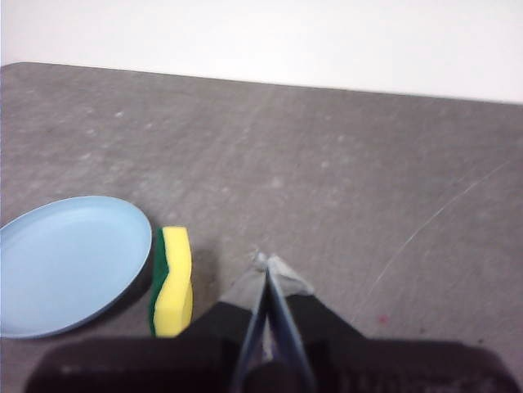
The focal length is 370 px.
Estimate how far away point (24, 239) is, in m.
0.459
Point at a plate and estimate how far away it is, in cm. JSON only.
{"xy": [69, 262], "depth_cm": 43.1}
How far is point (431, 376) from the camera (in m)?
0.053
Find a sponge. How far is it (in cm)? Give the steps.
Position in the image: (172, 281)
Endpoints: (152, 281), (192, 281)
Span in the image = 192 - 152 = 40 px
Real span: about 3.6 cm
Distance = focal length * real span / span in the image = 370 * 3.6 / 40 = 33.3 cm
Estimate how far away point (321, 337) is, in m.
0.079
